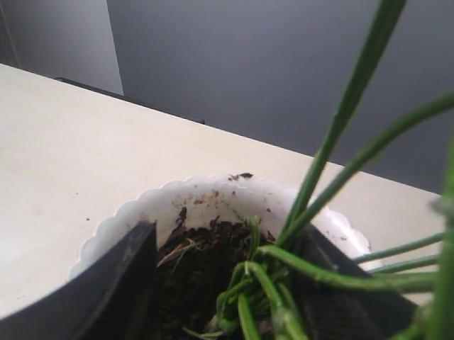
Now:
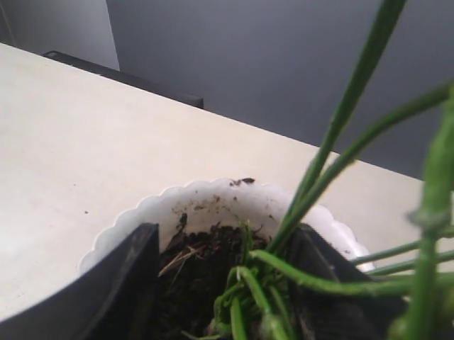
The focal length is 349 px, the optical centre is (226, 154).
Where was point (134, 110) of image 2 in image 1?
[136, 124]
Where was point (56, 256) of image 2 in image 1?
[56, 261]
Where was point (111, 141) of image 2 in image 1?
[113, 153]
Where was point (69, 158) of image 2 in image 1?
[72, 169]
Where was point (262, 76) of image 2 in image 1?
[261, 96]
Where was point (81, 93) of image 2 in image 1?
[85, 110]
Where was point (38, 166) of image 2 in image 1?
[41, 177]
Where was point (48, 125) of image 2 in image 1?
[52, 139]
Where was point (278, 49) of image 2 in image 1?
[276, 69]
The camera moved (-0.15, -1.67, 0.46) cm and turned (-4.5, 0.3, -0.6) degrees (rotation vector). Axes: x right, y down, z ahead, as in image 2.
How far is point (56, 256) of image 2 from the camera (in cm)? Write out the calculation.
In image 1: (56, 261)
Lens distortion: small
With the camera's turn undone = (56, 261) rotated by (4.5, -0.3, 0.6) degrees = (56, 230)
Disparity in y = 230 - 256 = -26 px
Pixels from centre = 230 - 154 = 76 px
Depth = (focal length · move down - pixels from centre · move ahead) / disparity = (349 · (-1.67) - 76 · 0.46) / (-26) = (-582.83 - 34.96) / (-26) = -617.79 / (-26) = 23.8 cm
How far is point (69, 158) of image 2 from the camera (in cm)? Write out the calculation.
In image 1: (72, 169)
Lens distortion: small
With the camera's turn undone = (72, 169) rotated by (4.5, -0.3, 0.6) degrees = (70, 140)
Disparity in y = 140 - 158 = -18 px
Pixels from centre = 140 - 154 = -14 px
Depth = (focal length · move down - pixels from centre · move ahead) / disparity = (349 · (-1.67) - (-14) · 0.46) / (-18) = (-582.83 - (-6.44)) / (-18) = -576.39 / (-18) = 32.0 cm
